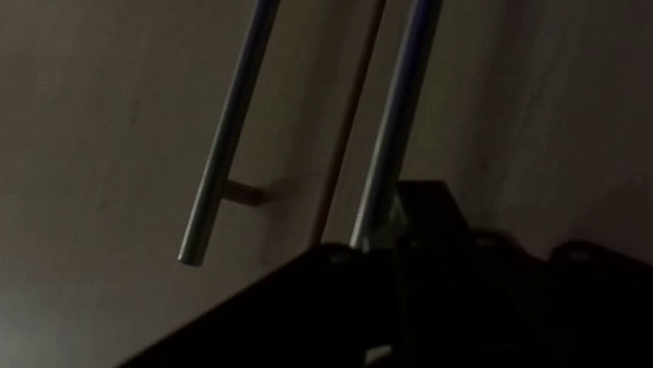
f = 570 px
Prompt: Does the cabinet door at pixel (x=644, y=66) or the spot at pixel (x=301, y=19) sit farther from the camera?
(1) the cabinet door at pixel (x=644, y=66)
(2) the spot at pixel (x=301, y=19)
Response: 2

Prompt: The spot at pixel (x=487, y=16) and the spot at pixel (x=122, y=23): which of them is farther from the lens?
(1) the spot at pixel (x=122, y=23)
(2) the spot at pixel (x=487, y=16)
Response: 1

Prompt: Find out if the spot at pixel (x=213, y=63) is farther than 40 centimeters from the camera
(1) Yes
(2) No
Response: 2

